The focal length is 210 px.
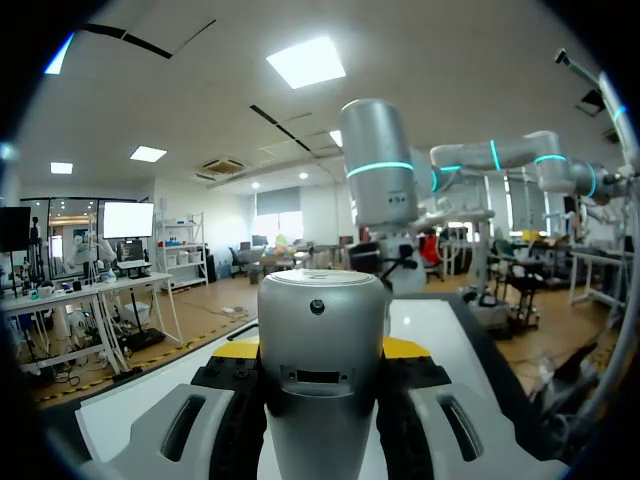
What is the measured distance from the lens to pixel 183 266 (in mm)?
3826

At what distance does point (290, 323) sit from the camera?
0.07 m

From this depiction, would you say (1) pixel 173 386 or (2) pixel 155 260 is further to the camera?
(2) pixel 155 260

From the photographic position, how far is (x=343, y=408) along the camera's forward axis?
0.07 metres

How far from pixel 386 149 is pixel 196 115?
281.5 cm

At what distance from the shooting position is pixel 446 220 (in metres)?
1.49

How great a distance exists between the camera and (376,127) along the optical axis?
242mm

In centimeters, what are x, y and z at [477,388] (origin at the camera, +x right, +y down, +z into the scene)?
(24.5, 22.7, 21.5)

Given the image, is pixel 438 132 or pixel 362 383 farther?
pixel 438 132

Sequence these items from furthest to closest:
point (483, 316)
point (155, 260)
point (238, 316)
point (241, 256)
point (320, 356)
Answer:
point (241, 256) > point (155, 260) > point (238, 316) > point (483, 316) > point (320, 356)

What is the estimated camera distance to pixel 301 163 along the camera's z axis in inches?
161.45

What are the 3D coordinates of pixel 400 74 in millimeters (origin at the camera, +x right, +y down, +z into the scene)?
(777, -1780, 1532)

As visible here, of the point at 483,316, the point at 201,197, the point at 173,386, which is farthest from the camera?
the point at 201,197

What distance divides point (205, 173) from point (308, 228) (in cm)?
286.8

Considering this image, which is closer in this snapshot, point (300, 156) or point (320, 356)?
point (320, 356)

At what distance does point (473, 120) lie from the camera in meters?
2.10

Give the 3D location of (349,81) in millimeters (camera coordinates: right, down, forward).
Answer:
(260, -1761, 1731)

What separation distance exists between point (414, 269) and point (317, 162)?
418.9 centimetres

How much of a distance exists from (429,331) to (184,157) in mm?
4225

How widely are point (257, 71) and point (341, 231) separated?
159.66 inches

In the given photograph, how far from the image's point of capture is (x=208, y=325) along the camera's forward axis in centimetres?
222.8

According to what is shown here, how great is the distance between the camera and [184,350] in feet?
5.07

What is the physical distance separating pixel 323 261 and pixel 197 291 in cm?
271.4
